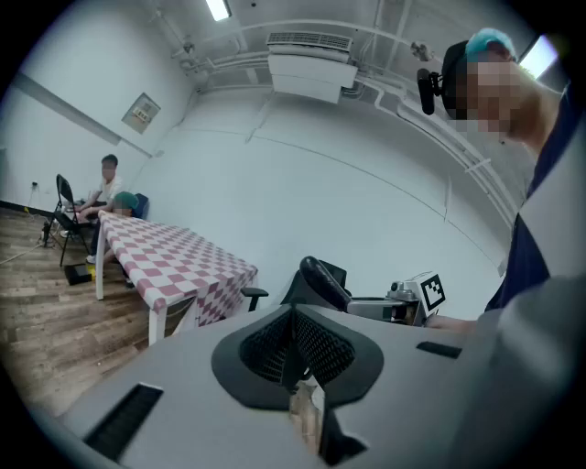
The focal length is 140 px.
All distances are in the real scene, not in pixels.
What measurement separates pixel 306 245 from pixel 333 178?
0.747 meters

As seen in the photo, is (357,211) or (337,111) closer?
(357,211)

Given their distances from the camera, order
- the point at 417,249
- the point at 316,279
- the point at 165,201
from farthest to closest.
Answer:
1. the point at 165,201
2. the point at 417,249
3. the point at 316,279

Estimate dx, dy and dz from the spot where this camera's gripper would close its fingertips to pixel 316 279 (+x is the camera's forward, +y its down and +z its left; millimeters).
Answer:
(117, 25, -34)

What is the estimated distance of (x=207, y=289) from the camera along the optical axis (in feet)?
2.035

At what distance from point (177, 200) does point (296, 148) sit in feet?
5.559

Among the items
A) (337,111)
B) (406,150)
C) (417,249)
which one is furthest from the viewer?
(337,111)

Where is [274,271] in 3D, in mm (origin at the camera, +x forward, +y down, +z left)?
(1311, 365, 172)

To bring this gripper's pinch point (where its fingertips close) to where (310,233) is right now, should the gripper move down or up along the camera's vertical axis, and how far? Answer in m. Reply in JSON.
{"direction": "up", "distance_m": 0.064}

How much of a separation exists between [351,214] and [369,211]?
0.201 metres

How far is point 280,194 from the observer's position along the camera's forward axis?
1.377 meters

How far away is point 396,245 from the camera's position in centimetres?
120.2

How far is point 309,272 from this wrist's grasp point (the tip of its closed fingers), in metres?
0.124

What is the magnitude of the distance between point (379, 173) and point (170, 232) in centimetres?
218.1

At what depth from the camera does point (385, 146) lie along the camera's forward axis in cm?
132.2

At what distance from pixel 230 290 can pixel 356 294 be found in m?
1.120

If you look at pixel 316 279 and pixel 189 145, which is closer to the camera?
pixel 316 279

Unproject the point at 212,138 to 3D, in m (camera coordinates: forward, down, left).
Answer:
(1.585, -1.371, 1.131)

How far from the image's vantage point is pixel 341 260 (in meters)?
1.252

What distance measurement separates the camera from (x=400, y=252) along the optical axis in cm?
119.0

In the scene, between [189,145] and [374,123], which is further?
[189,145]

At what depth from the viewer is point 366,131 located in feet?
4.487

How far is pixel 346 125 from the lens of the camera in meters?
1.403

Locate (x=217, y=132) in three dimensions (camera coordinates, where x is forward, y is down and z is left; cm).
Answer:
(159.1, -148.4, 108.1)

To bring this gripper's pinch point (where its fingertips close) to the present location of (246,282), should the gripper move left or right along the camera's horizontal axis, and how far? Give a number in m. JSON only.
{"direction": "left", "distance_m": 0.420}

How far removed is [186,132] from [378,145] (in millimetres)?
2955

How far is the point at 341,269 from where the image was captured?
44.60 inches
